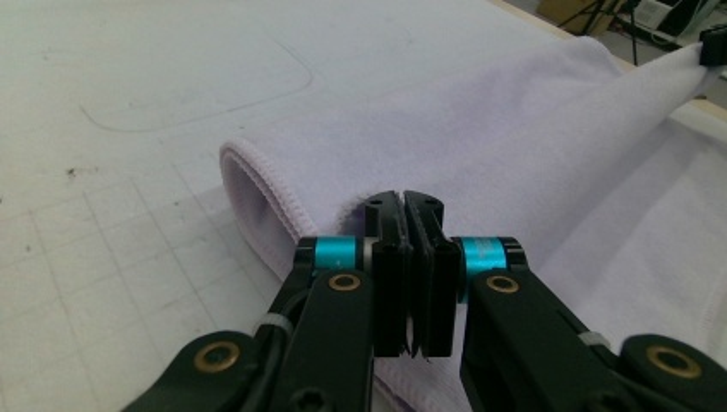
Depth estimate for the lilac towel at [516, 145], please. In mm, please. 190
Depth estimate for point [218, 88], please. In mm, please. 242
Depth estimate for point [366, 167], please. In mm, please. 166
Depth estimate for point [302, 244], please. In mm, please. 87
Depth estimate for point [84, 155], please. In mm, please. 183
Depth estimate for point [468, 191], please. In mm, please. 165
